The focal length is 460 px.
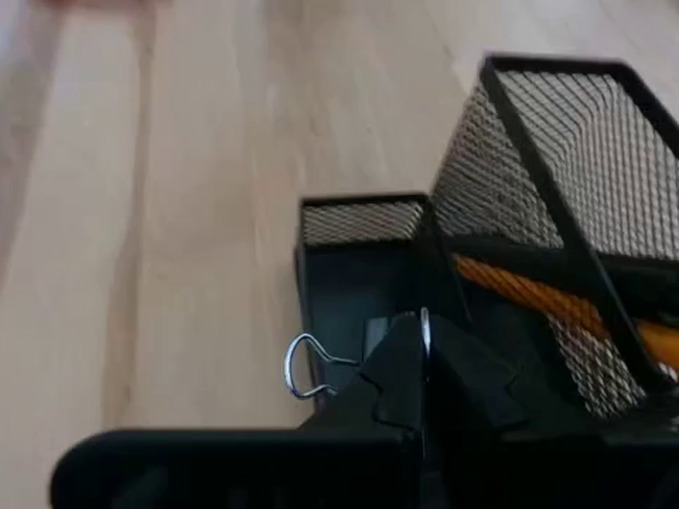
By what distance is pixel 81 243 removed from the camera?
0.197 meters

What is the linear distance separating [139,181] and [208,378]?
0.102 m

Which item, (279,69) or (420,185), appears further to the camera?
(279,69)

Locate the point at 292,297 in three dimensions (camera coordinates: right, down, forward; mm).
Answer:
(-19, 18, 195)

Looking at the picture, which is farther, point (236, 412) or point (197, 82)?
point (197, 82)

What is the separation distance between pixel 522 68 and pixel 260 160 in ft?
0.448

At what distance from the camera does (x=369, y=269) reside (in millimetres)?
206

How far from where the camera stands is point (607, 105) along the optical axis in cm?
13.9

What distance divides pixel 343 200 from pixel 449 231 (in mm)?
46

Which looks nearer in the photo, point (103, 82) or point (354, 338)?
point (354, 338)

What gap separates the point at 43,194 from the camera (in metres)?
0.208

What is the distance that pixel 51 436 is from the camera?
156 millimetres

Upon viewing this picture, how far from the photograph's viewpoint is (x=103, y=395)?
16.5 centimetres

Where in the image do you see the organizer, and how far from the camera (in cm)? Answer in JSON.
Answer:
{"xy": [372, 283], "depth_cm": 20.2}

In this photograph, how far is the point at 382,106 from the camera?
10.74 inches

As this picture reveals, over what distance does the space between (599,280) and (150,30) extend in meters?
0.287

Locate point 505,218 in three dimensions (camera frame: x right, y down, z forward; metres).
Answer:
(0.050, -0.011, 0.134)

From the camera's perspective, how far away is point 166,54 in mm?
272

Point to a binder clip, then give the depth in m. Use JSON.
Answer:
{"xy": [323, 371], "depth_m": 0.175}
